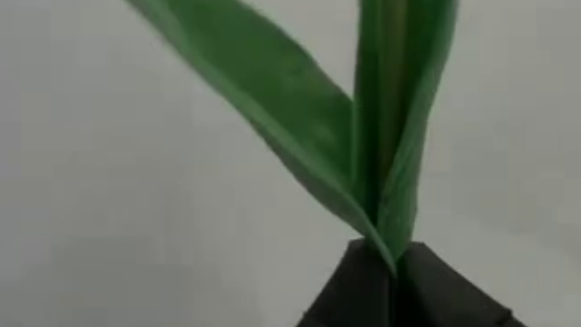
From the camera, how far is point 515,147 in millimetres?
244

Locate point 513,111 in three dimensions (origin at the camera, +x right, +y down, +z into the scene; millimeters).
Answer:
(98, -23, 245)

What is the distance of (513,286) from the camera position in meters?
0.237

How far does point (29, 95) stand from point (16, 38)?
0.063 ft

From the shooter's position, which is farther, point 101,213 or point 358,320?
point 101,213

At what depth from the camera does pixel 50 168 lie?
193 mm

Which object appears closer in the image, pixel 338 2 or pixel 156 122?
pixel 156 122

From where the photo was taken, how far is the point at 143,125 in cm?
20.2

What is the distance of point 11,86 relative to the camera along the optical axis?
0.192 meters

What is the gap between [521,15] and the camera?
25.1 centimetres

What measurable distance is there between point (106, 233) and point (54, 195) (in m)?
0.020

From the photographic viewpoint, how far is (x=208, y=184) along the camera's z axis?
206mm

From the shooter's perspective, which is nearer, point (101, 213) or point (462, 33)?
point (101, 213)

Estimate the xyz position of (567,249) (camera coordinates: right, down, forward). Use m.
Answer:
(0.123, 0.038, 0.246)

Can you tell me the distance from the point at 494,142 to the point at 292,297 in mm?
108

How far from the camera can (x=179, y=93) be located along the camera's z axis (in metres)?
0.207

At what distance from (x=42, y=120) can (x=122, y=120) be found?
0.97 inches

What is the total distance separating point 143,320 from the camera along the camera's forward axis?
19.6 cm

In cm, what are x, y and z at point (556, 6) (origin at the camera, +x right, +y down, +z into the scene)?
(12.3, -7.3, 25.7)

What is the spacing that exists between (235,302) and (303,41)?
9.9cm

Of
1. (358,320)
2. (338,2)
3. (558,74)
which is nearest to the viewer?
(358,320)

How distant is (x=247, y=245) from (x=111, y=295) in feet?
0.155

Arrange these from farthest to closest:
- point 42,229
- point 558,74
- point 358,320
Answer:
1. point 558,74
2. point 42,229
3. point 358,320
